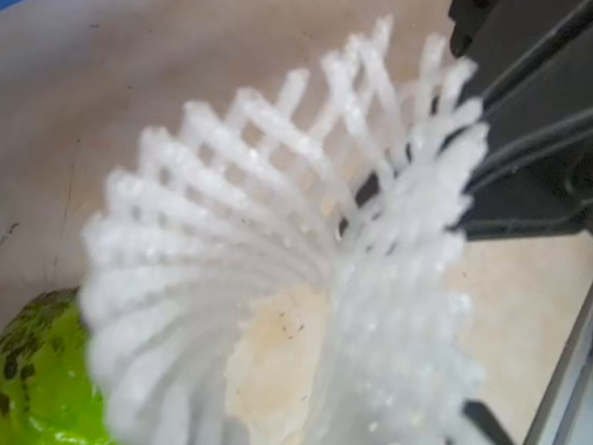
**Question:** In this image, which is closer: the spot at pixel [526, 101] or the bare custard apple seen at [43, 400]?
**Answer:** spot at pixel [526, 101]

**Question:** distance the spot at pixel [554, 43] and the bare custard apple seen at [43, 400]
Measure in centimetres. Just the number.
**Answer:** 19.9

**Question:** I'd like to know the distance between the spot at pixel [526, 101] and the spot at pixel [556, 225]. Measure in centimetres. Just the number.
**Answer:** 5.4

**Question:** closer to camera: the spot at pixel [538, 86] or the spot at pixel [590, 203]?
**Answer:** spot at pixel [538, 86]

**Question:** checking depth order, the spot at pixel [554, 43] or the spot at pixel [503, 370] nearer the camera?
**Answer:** spot at pixel [554, 43]

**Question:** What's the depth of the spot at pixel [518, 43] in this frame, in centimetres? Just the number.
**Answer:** 11.3

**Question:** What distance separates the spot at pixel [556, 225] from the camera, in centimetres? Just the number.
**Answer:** 14.9

